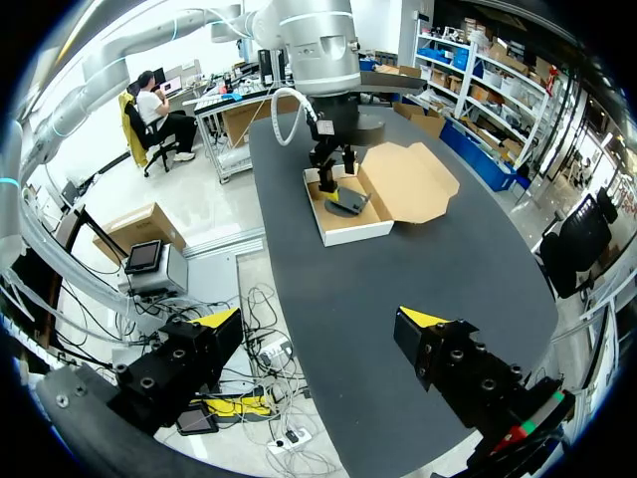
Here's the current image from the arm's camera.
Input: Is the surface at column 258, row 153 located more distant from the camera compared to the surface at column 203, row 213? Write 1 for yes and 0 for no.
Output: 0
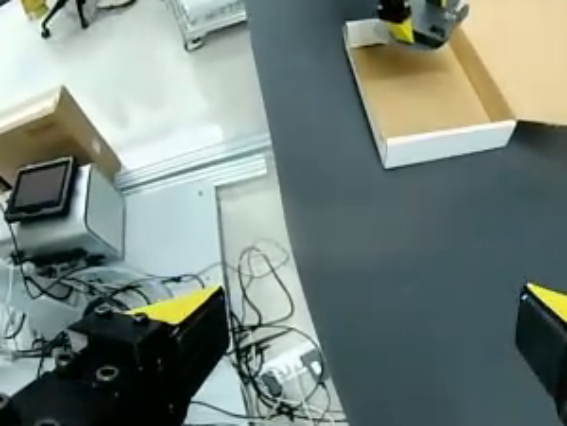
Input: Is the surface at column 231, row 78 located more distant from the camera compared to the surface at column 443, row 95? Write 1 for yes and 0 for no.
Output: 1
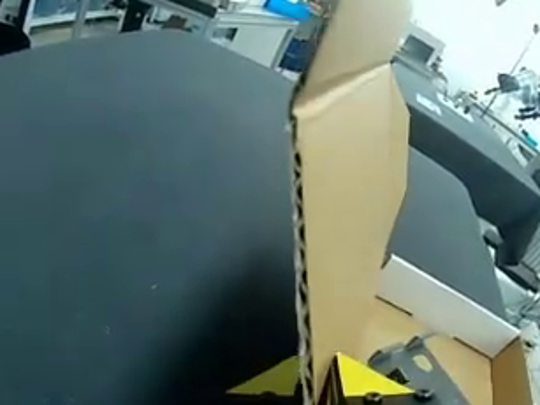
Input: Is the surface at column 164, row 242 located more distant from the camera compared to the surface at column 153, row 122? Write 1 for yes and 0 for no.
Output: 0
